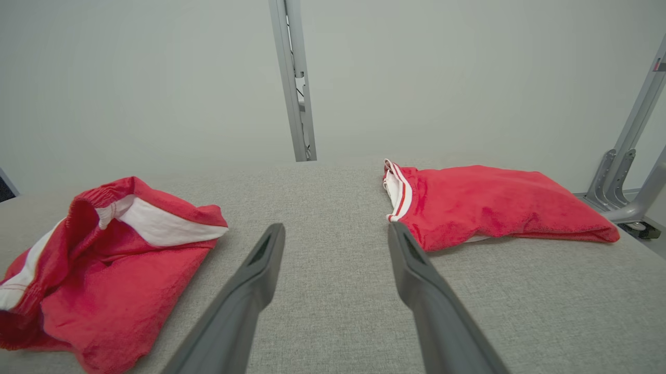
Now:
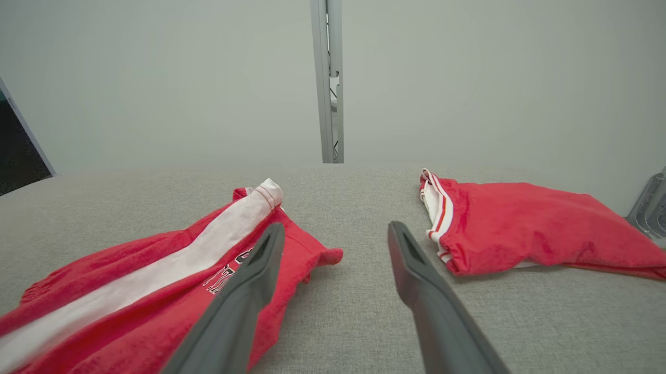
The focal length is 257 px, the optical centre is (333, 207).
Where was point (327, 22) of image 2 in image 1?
[287, 23]
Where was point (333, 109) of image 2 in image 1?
[301, 108]
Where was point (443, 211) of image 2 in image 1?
[403, 196]
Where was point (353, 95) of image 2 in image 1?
[320, 94]
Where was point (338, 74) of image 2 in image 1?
[303, 74]
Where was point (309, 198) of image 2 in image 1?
[278, 195]
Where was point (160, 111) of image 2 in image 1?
[125, 121]
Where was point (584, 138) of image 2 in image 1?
[540, 121]
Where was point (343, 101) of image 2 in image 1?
[310, 100]
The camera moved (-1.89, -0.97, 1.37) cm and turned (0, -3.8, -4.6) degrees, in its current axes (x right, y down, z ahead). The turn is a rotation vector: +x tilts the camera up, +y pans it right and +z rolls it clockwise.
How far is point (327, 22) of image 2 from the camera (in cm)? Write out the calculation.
In image 1: (287, 23)
Lens distortion: small
Without the rotation = (287, 23) rotated by (0, 3.8, 4.6) degrees = (319, 22)
Disparity in x = 319 - 327 = -8 px, too small to triangulate
Depth: about 63.2 cm
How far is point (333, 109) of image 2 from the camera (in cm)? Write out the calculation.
In image 1: (301, 108)
Lens distortion: small
Without the rotation = (301, 108) rotated by (0, 3.8, 4.6) degrees = (326, 107)
Disparity in x = 326 - 333 = -7 px, too small to triangulate
Depth: about 74.3 cm
